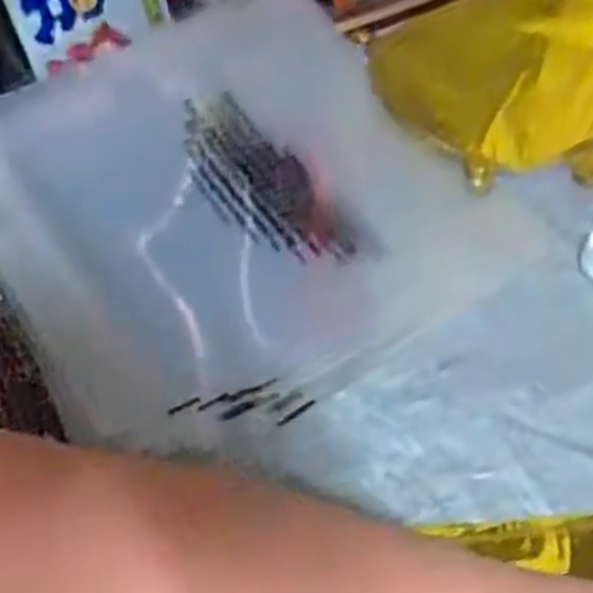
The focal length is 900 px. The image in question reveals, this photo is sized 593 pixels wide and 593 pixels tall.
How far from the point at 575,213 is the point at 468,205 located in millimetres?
50

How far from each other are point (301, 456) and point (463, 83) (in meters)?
0.25

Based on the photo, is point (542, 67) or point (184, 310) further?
point (542, 67)

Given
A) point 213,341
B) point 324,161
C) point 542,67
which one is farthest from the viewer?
point 542,67

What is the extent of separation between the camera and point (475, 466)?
37.8 cm

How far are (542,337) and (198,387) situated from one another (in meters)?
0.15

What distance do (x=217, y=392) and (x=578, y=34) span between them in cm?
31.7

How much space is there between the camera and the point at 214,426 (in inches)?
14.74

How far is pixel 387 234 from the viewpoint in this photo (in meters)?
0.45

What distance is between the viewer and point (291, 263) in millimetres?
431

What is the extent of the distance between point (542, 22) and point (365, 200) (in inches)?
7.13

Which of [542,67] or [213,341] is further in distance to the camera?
[542,67]

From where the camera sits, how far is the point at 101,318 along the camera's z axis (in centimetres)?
39.9

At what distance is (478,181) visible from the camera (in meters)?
0.47

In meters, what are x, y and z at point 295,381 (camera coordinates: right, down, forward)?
(-0.001, 0.037, 0.392)

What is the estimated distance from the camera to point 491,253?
0.45 meters

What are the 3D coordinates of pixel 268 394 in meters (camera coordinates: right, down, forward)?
(-0.012, 0.042, 0.385)

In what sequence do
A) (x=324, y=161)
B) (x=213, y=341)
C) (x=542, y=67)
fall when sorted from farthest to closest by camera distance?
(x=542, y=67) → (x=324, y=161) → (x=213, y=341)

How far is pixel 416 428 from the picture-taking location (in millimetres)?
387

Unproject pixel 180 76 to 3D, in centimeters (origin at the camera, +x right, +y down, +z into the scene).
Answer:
(-6.1, -11.0, 48.0)

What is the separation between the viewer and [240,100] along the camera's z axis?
1.577 feet

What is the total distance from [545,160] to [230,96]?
16.2 cm

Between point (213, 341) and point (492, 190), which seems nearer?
point (213, 341)
